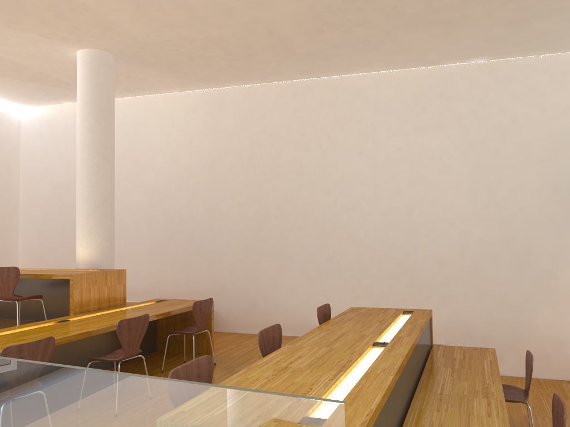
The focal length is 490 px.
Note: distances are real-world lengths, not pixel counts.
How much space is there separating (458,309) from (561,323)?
1072 millimetres

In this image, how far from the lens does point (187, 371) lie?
234 centimetres

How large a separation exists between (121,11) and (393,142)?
11.2 ft

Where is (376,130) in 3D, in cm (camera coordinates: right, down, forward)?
(115, -105, 626)

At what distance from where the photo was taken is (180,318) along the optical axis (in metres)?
5.66

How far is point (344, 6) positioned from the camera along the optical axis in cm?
467

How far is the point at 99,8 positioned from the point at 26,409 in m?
4.05

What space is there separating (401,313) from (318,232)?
7.43 ft

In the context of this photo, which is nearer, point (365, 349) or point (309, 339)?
point (365, 349)

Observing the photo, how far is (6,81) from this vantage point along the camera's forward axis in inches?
273

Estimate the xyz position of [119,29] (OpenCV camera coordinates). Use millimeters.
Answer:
(-1773, -1983, 5304)

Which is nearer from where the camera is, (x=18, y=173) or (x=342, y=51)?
(x=342, y=51)

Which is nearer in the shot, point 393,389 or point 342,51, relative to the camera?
point 393,389

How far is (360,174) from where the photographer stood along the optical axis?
6.30 meters

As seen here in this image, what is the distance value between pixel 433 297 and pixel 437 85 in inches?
101

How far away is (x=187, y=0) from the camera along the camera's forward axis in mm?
4662

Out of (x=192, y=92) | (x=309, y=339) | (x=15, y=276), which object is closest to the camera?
(x=309, y=339)

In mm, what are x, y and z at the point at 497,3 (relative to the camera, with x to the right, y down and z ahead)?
(1932, -1916, 4490)

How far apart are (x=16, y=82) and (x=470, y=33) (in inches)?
236

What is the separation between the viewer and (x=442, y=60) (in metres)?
5.87

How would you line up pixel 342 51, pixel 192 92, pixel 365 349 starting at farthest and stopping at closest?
1. pixel 192 92
2. pixel 342 51
3. pixel 365 349

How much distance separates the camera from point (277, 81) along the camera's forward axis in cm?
675

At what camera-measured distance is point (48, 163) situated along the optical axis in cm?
819
